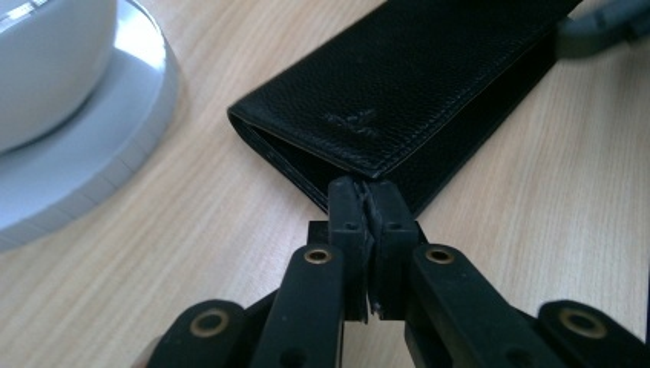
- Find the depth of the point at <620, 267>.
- 14.0 cm.
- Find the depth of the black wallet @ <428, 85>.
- 12.9 cm.
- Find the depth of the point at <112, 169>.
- 14.5 cm.
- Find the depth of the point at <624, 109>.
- 18.0 cm.
